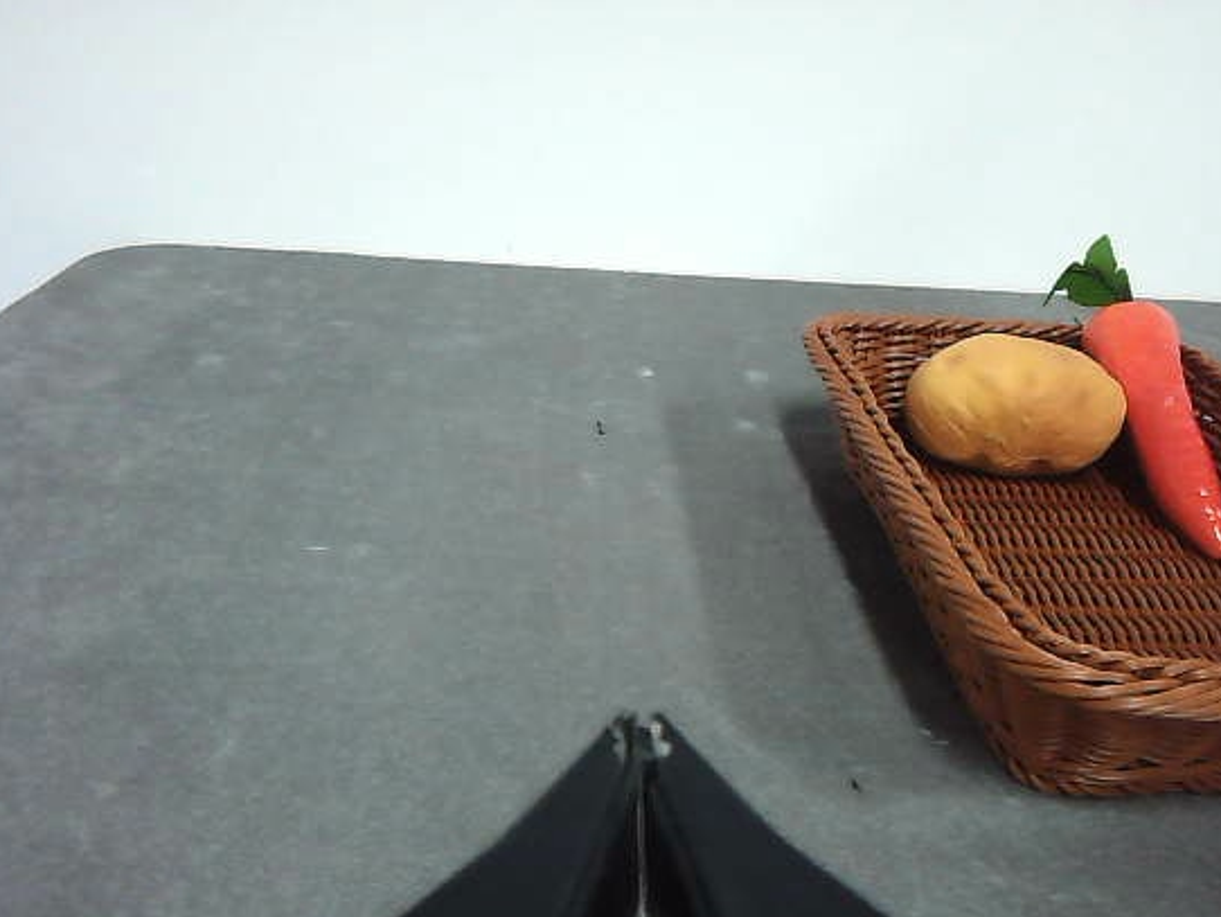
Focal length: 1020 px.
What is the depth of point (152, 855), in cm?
26.4
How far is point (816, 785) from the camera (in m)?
0.306
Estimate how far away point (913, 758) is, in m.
0.319
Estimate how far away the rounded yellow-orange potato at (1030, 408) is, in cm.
43.0
